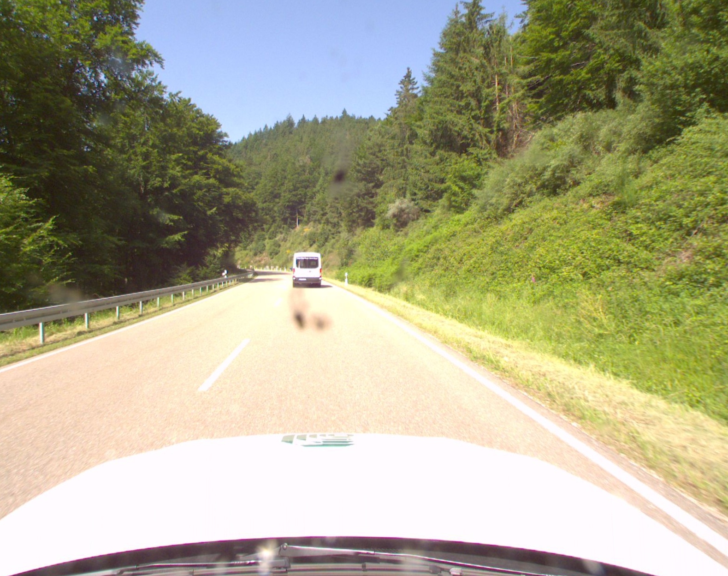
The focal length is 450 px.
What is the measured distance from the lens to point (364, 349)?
27.1 feet

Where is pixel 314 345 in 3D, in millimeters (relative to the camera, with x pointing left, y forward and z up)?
(1004, 8584, -1085)

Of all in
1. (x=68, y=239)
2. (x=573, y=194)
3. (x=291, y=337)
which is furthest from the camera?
(x=68, y=239)

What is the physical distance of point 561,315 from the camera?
34.0 feet

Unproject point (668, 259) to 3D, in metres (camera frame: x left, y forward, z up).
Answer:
(-5.57, 9.05, 0.55)

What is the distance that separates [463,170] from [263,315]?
920 inches

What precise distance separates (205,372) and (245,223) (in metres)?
70.3

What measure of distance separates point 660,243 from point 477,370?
669cm

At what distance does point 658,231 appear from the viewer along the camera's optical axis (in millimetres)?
11193

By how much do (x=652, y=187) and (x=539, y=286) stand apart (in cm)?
478

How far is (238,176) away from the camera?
74469 mm

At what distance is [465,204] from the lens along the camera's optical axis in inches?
1377

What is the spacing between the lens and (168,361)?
23.7 ft

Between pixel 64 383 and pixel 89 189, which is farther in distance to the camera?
pixel 89 189

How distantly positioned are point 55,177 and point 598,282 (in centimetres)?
3011

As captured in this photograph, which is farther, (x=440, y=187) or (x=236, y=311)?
(x=440, y=187)

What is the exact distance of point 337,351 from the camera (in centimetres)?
820

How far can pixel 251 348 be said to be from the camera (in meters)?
8.31

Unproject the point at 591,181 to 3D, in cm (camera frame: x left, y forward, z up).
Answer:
(-880, 1865, 419)

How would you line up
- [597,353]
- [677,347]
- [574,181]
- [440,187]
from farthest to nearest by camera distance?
[440,187]
[574,181]
[597,353]
[677,347]

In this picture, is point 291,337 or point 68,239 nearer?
point 291,337

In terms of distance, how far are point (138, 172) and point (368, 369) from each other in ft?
172

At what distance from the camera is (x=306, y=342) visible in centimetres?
915
